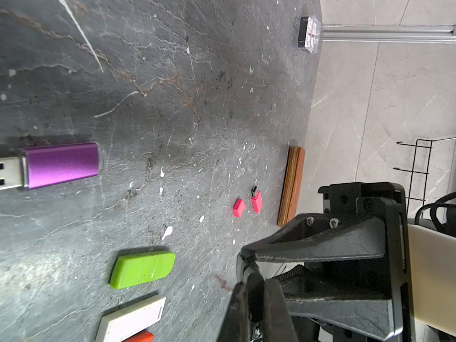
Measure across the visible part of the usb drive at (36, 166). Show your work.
Physical size ≈ 1.6 cm
Edge pixels: (35, 147), (39, 187)
Size in the image = √((39 − 35)² + (187 − 147)²) = 40 px
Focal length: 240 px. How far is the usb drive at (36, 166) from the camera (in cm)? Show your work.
Depth = focal length × physical size ÷ size in the image = 240 × 1.6 ÷ 40 = 9.6 cm
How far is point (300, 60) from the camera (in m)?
0.556
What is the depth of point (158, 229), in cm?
19.4
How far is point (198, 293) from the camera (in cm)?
27.6
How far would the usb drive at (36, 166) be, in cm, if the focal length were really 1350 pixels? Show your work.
Depth = focal length × physical size ÷ size in the image = 1350 × 1.6 ÷ 40 = 54.0 cm
